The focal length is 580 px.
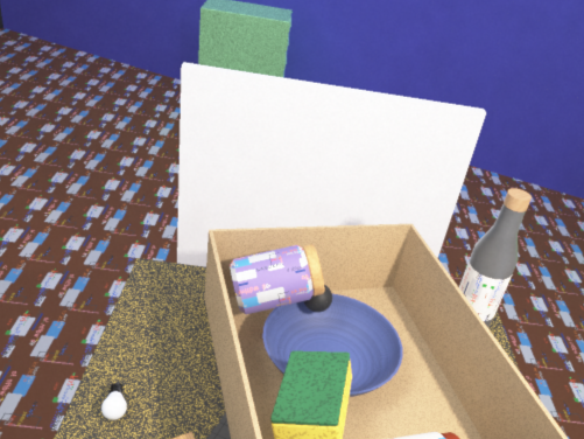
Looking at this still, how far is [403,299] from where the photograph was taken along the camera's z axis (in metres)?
0.87

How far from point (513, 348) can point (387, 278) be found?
142.1 centimetres

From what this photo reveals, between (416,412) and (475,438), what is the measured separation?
74 millimetres

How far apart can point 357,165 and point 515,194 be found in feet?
1.62

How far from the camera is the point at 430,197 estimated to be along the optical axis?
122.5cm

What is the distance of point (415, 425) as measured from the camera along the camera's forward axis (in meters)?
0.69

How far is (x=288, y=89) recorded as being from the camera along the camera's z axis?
3.661 feet

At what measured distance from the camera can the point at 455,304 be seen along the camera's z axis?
73.3 cm

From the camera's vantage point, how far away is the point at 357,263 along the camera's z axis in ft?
2.83

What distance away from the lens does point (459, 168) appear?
3.888 ft

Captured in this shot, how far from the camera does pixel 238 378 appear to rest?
0.59 m

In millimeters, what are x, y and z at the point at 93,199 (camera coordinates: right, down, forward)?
(-862, -88, 2570)

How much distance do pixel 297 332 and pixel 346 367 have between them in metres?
0.17

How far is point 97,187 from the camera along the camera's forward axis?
2.65 meters

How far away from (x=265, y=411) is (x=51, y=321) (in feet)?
4.80

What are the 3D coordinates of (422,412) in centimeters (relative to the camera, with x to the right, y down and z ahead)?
(16.1, 23.9, 70.3)

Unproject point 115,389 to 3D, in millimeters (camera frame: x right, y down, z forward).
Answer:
(-199, 192, 659)
